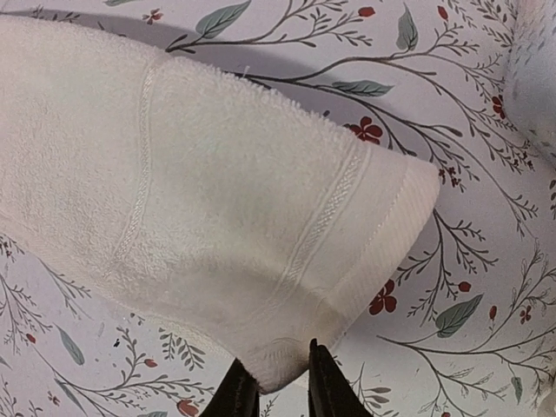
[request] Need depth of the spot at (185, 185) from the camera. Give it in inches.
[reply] 4.5
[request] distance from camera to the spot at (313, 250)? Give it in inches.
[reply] 4.5
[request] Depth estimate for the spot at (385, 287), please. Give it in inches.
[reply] 5.1
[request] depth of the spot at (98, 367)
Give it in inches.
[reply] 4.9
